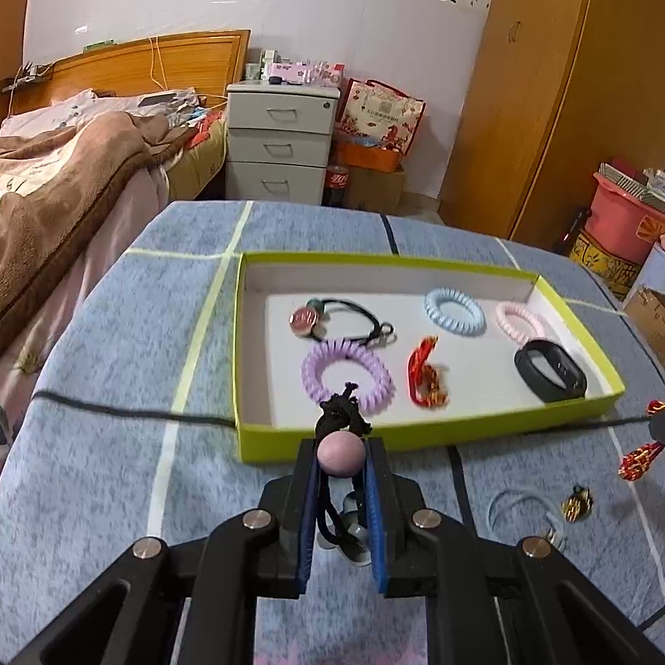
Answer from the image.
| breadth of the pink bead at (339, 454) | 14 mm |
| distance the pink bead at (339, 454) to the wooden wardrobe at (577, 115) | 1191 mm |
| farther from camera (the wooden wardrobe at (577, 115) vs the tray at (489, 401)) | the wooden wardrobe |
